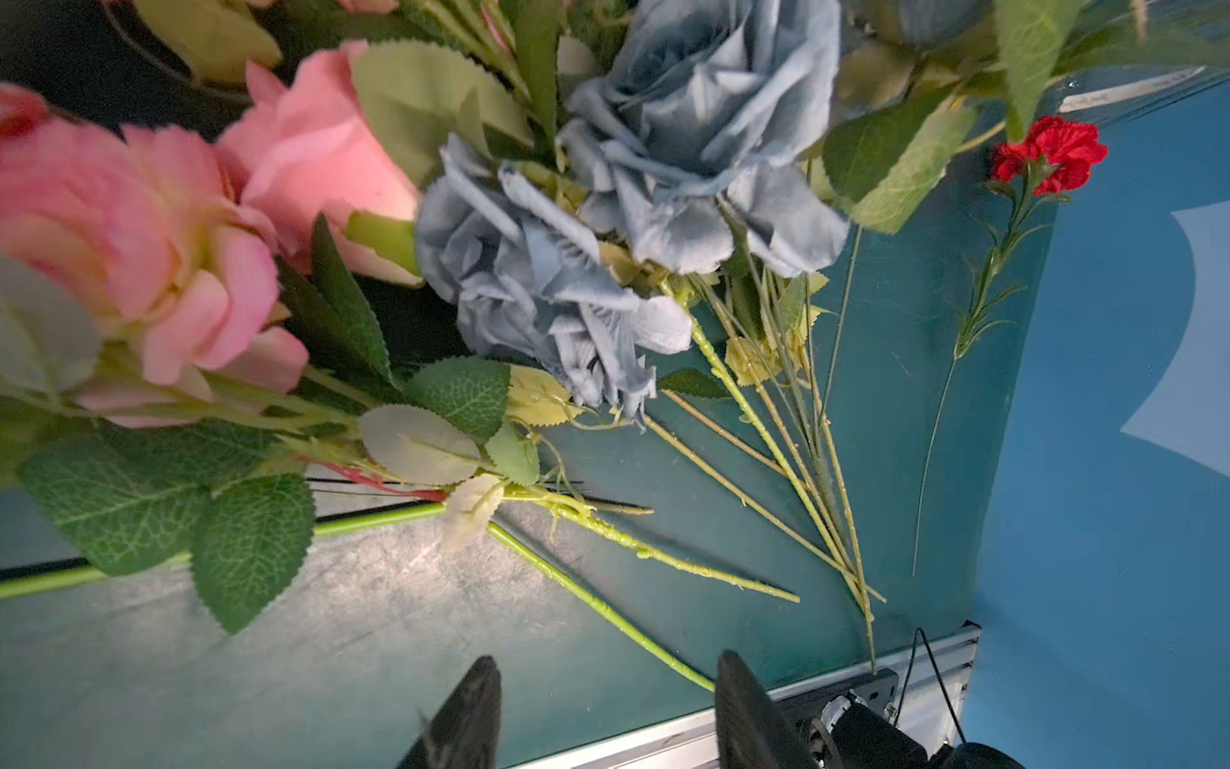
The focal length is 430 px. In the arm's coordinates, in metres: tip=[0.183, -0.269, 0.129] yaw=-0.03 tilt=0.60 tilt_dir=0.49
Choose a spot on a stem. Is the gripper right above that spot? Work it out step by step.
Stem: at (587, 596)
Spot straight below the gripper: (474, 493)
Gap right in the picture ~ 0.051 m
Gap up in the picture ~ -0.058 m
Picture right, in the arm's axes = (cos(yaw), sin(yaw)) = (cos(-0.03), sin(-0.03)) = (1.000, -0.030)
Picture up, in the arm's axes = (-sin(yaw), cos(yaw)) = (0.030, 1.000)
Move = gap right * picture right + gap up * picture up = 0.051 * (1.000, -0.030) + (-0.058) * (0.030, 1.000) = (0.049, -0.060) m
Goal = tip + move = (0.183, -0.269) + (0.049, -0.060) = (0.232, -0.329) m
Distance to move = sqrt(0.049**2 + (-0.060)**2) = 0.077 m
Lined up (within 0.02 m)? 0.077 >= 0.02, so no
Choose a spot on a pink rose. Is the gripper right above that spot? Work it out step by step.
Pink rose: at (301, 153)
Spot straight below the gripper: (474, 493)
Gap right in the picture ~ -0.049 m
Gap up in the picture ~ 0.106 m
Picture right, in the arm's axes = (cos(yaw), sin(yaw)) = (cos(-0.03), sin(-0.03)) = (1.000, -0.030)
Picture up, in the arm's axes = (-sin(yaw), cos(yaw)) = (0.030, 1.000)
Move = gap right * picture right + gap up * picture up = -0.049 * (1.000, -0.030) + 0.106 * (0.030, 1.000) = (-0.046, 0.107) m
Goal = tip + move = (0.183, -0.269) + (-0.046, 0.107) = (0.137, -0.162) m
Distance to move = sqrt((-0.046)**2 + 0.107**2) = 0.116 m
Lined up (within 0.02 m)? 0.116 >= 0.02, so no
